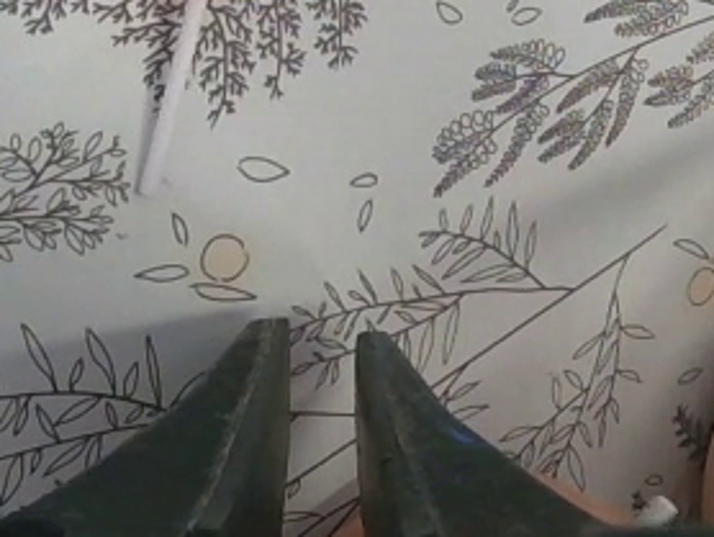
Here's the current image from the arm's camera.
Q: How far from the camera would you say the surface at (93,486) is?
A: 0.086 meters
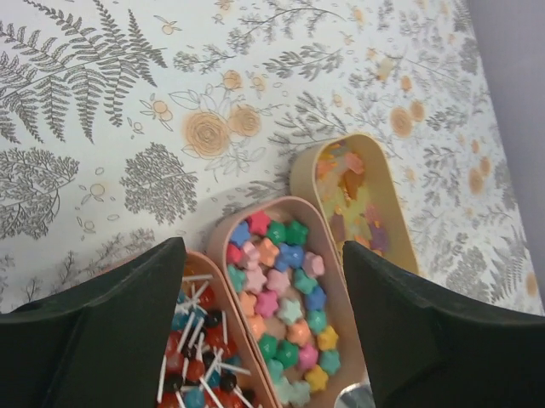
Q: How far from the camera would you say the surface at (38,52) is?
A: 0.225 meters
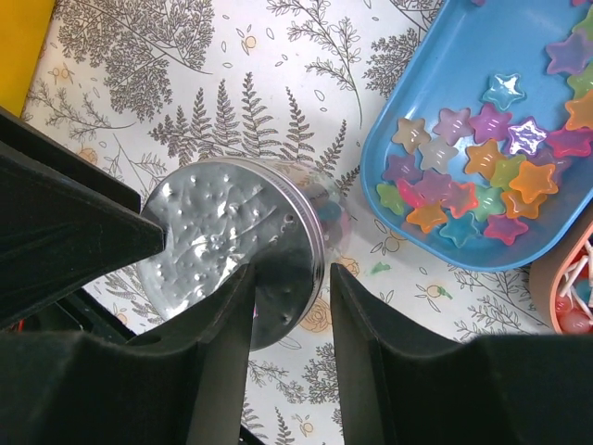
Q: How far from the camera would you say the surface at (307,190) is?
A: 0.179 meters
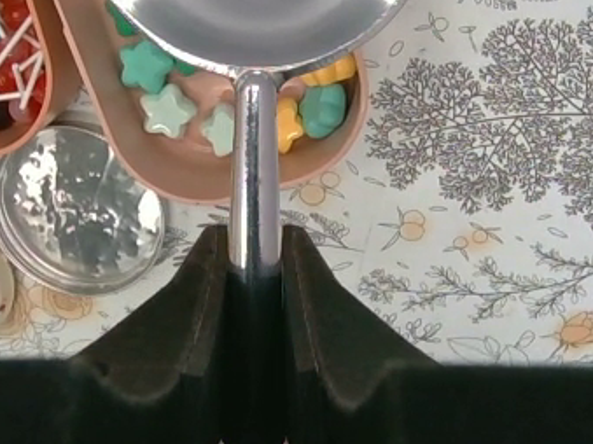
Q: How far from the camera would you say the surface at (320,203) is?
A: 0.315 meters
